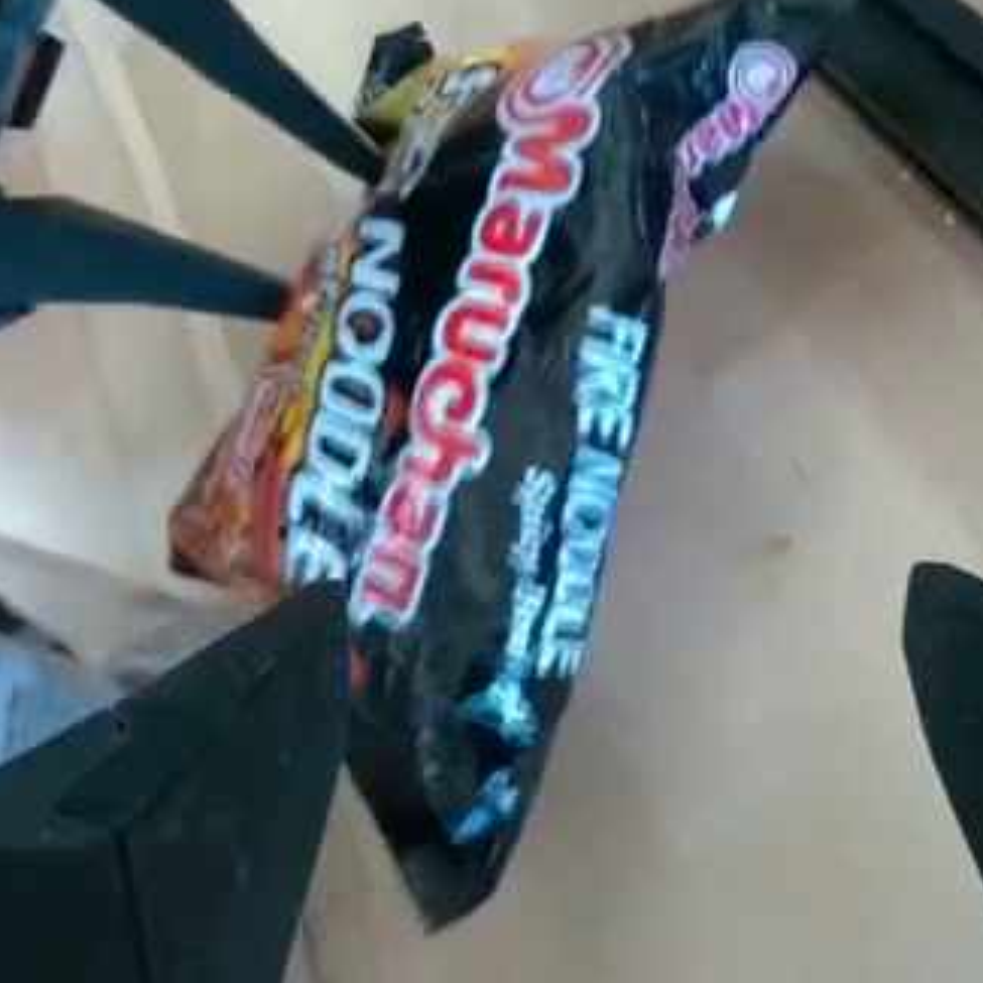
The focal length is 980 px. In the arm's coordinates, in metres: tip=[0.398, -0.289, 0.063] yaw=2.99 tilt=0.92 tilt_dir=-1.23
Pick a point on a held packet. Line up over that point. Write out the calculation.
Held packet: at (494, 406)
Spot straight below the gripper: (777, 707)
Offset right in the picture ≈ -0.025 m
Offset up in the picture ≈ 0.041 m
Picture right, in the arm's axes = (cos(yaw), sin(yaw)) = (cos(2.99), sin(2.99)) = (-0.989, 0.151)
Picture up, in the arm's axes = (-sin(yaw), cos(yaw)) = (-0.151, -0.989)
Move = offset right · picture right + offset up · picture up = -0.025 · (-0.989, 0.151) + 0.041 · (-0.151, -0.989) = (0.019, -0.044) m
Goal = tip + move = (0.398, -0.289) + (0.019, -0.044) = (0.417, -0.333) m
Length of the move = √(0.019² + (-0.044)²) = 0.048 m
Already lined up (within 0.02 m)? 0.048 ≥ 0.02, so no
